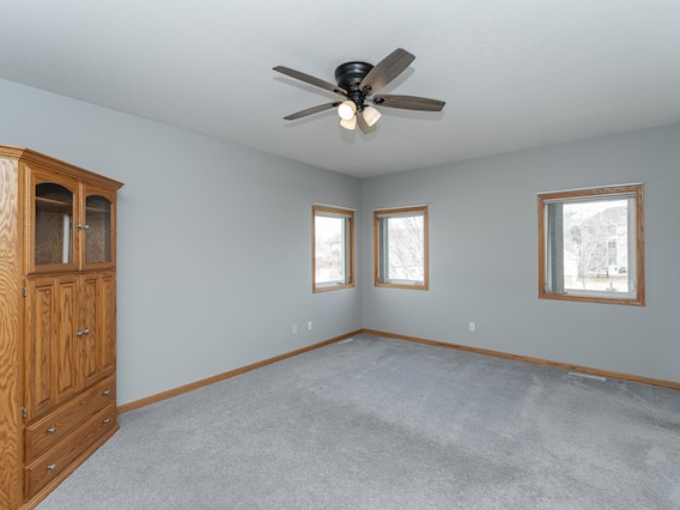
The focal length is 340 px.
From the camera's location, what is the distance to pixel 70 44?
2.10 metres

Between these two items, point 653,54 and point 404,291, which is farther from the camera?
point 404,291

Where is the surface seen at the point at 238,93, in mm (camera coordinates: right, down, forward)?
(-785, -1257, 2702)

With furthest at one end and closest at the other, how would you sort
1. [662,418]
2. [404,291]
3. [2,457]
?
[404,291] > [662,418] > [2,457]

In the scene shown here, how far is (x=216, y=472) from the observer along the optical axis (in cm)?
219

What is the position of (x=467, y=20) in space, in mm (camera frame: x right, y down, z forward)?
(686, -1255, 1820)

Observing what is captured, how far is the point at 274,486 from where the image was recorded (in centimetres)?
205

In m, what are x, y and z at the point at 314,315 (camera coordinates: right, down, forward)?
(-0.36, 0.87, 4.93)

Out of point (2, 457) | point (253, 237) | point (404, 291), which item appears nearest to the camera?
point (2, 457)

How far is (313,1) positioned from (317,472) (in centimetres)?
267

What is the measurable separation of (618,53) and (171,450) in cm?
396

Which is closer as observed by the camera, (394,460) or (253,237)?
(394,460)

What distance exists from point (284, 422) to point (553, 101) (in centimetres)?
346

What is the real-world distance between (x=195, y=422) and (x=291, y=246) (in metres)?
2.40

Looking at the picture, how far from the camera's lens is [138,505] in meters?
1.92

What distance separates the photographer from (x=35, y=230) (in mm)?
2045

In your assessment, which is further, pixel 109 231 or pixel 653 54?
pixel 109 231

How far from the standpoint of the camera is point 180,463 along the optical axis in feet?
7.50

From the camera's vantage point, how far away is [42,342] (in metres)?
2.09

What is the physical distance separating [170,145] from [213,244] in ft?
3.49

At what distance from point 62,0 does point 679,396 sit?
543cm

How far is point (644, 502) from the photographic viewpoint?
6.00 ft

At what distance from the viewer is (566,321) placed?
3.94 m
